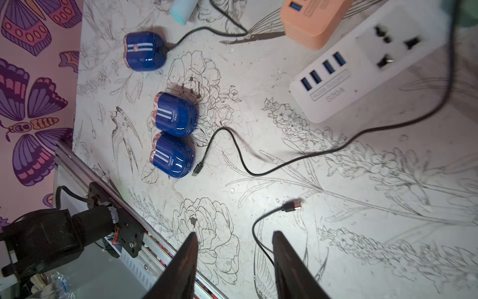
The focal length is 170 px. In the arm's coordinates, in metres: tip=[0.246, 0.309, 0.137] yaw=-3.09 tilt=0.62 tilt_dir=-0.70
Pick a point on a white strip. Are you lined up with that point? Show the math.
White strip: at (142, 44)
Spot straight below the gripper: (283, 185)
Gap right in the picture: about -0.207 m
Gap up in the picture: about 0.187 m
Picture right, in the arm's axes = (cos(yaw), sin(yaw)) = (cos(-3.09), sin(-3.09)) = (-0.999, -0.052)
Picture up, in the arm's axes = (-sin(yaw), cos(yaw)) = (0.052, -0.999)
Move = gap right * picture right + gap up * picture up = -0.207 * (-0.999, -0.052) + 0.187 * (0.052, -0.999) = (0.217, -0.176) m
Goal = tip + move = (0.246, 0.309) + (0.217, -0.176) = (0.463, 0.133) m
Length of the move = sqrt(0.217^2 + (-0.176)^2) = 0.279 m
Lined up (within 0.02 m)? 0.279 >= 0.02, so no
